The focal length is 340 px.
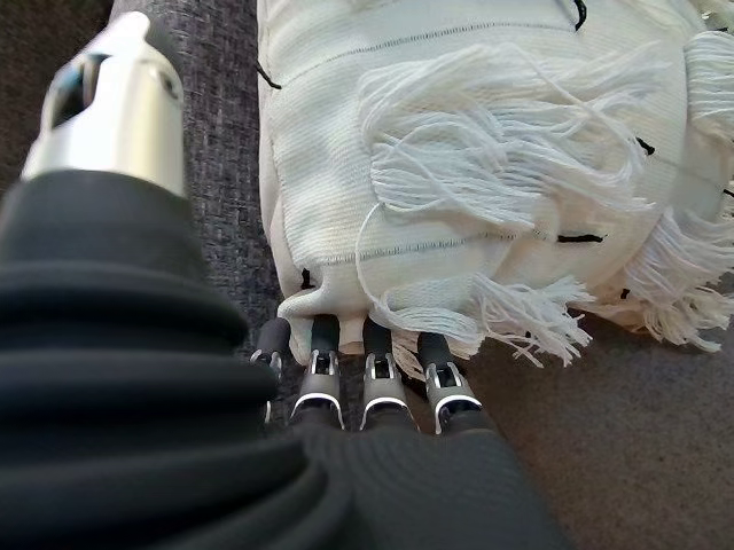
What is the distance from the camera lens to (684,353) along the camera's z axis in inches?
11.98

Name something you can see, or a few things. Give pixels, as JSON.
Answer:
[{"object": "grey sofa", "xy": [224, 138]}, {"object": "white fringed cushion", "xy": [459, 172]}]

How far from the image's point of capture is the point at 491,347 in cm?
45.8

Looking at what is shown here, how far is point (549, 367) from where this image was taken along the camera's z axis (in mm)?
398

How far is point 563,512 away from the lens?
1.297 feet
